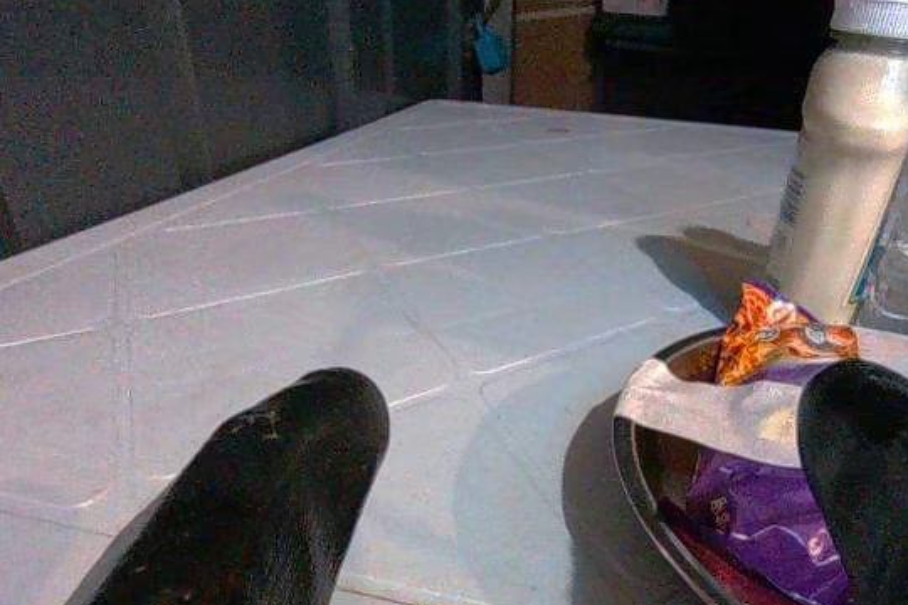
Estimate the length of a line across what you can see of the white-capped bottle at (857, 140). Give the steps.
Physical size ≈ 3.8 cm
Edges: (803, 124), (904, 154)
Size in the image = sqrt((904 - 803)^2 + (154 - 124)^2) = 105 px
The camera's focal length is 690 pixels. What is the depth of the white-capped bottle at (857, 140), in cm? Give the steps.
Distance = focal length * physical size / size in the image = 690 * 3.8 / 105 = 25.0 cm
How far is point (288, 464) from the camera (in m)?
0.071
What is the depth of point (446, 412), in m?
0.235
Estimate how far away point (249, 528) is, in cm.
6.3
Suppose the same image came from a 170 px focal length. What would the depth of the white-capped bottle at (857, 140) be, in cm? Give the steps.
Distance = focal length * physical size / size in the image = 170 * 3.8 / 105 = 6.2 cm
